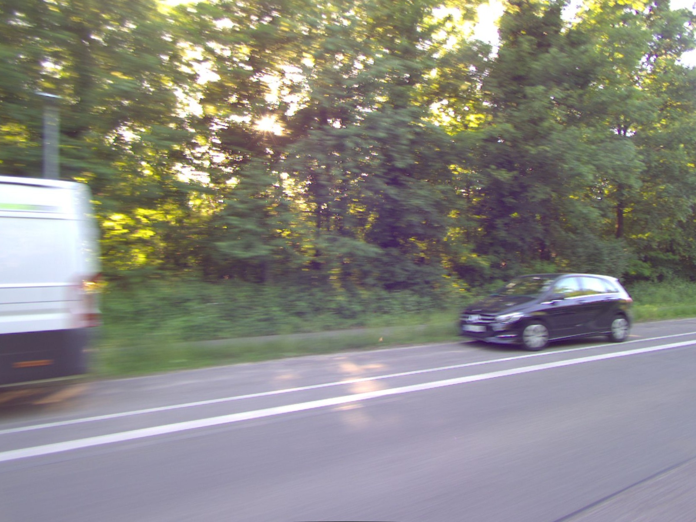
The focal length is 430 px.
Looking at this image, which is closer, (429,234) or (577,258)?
(429,234)

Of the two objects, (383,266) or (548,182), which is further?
(548,182)

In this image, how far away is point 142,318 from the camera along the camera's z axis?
412 inches

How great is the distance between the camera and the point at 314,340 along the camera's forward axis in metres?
8.97

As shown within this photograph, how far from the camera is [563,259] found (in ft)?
70.2

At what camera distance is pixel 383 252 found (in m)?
15.6

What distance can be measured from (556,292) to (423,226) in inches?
282

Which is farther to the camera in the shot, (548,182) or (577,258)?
(577,258)

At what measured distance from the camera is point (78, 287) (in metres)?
4.71

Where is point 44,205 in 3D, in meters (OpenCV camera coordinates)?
(-3.25, -0.57, 4.61)

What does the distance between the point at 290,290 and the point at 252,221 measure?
233 cm

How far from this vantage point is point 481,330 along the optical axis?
29.2 feet

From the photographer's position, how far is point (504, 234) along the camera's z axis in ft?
61.5

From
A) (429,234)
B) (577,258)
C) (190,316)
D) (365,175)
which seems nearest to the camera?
(190,316)

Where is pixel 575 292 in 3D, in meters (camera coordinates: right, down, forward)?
(5.04, 0.67, 9.47)

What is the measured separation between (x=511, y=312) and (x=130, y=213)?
11441 mm

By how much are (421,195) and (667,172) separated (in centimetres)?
1880

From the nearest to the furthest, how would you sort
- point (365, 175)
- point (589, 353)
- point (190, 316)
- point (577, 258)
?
1. point (589, 353)
2. point (190, 316)
3. point (365, 175)
4. point (577, 258)

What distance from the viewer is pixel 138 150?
13045 mm

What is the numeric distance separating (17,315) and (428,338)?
7.70 metres

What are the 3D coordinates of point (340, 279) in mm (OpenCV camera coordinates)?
(-265, 645, 15145)

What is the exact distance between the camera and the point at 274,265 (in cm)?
1486

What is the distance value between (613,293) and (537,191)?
751cm
